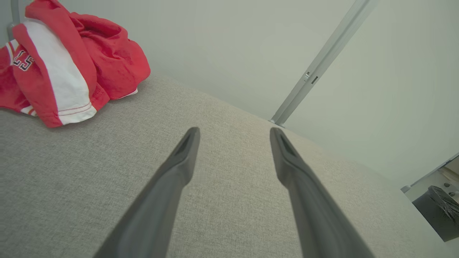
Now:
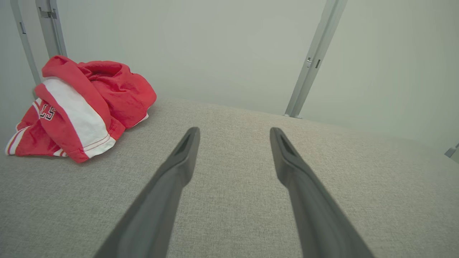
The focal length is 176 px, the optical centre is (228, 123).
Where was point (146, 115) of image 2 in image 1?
[135, 90]
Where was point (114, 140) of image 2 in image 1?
[95, 110]
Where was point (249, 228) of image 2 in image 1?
[223, 233]
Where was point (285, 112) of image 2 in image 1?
[271, 118]
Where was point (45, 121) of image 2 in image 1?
[19, 71]
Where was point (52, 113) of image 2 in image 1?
[29, 63]
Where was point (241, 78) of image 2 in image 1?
[239, 74]
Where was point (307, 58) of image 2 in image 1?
[307, 72]
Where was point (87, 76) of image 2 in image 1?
[78, 30]
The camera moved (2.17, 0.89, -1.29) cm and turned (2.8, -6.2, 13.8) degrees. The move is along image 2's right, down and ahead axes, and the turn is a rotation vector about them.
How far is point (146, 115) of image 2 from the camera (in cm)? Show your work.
Same point in image 1: (135, 90)
Lens distortion: small
Without the rotation = (135, 90) rotated by (-2.8, 6.2, -13.8) degrees = (155, 120)
Parallax in x = 155 - 146 = 9 px, too small to triangulate
Depth ≈ 32.5 cm
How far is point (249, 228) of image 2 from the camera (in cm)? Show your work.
Same point in image 1: (223, 233)
Lens distortion: small
Without the rotation = (223, 233) rotated by (-2.8, 6.2, -13.8) degrees = (271, 242)
Parallax in x = 271 - 249 = 22 px
Pixels from centre = 271 - 228 = 43 px
Depth = (focal length * move right - pixels from centre * move ahead) / parallax = (176 * 2.17 - 43 * (-1.29)) / 22 = (381.92 - (-55.47)) / 22 = 437.39 / 22 = 19.9 cm
